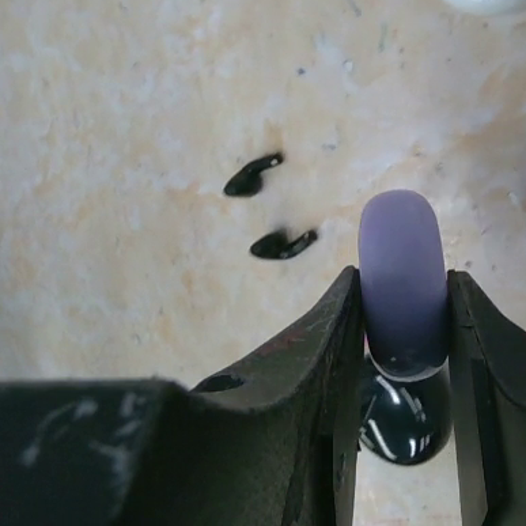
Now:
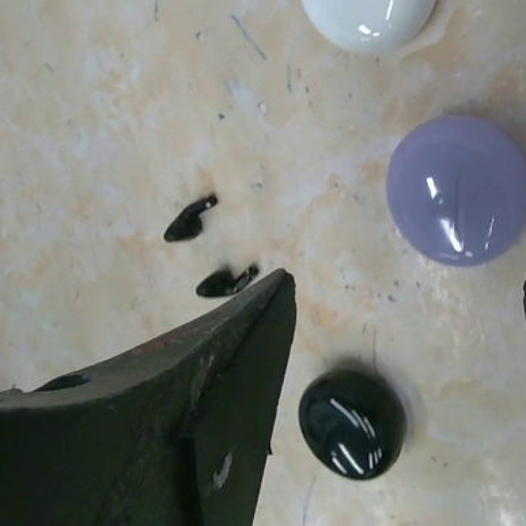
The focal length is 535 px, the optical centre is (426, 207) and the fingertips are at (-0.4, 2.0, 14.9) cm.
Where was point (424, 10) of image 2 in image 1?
out of view
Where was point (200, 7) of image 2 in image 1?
out of view
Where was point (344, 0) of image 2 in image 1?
out of view
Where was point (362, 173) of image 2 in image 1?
[449, 143]
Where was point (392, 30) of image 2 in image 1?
out of view
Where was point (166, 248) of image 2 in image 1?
[220, 203]
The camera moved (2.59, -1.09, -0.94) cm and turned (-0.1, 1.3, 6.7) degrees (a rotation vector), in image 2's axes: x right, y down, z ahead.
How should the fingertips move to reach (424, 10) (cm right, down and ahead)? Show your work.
In image 1: out of view, so can't triangulate
Depth by eye ≈ 16.2 cm
Right of the camera = (x − centre x) × depth ÷ focal length = (424 − 426) × 16.2 ÷ 535 = -0.1 cm
Down from the camera = (y − centre y) × depth ÷ focal length = (10 − 207) × 16.2 ÷ 535 = -6.0 cm
From the fingertips = (right, down, depth) − fingertips = (-0.1, -6.0, 16.2) − (-0.4, 2.0, 14.9) = (0.3, -8.0, 1.3) cm
Would closing now pinch that exact spot? no
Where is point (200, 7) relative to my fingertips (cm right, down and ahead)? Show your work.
In image 1: out of view, so can't triangulate
Depth by eye ≈ 22.2 cm
Right of the camera ≈ -9.5 cm
Down from the camera ≈ -8.4 cm
From the fingertips = (right, down, depth) − fingertips = (-9.5, -8.4, 22.2) − (-0.4, 2.0, 14.9) = (-9.1, -10.4, 7.3) cm
Would closing now pinch that exact spot? no
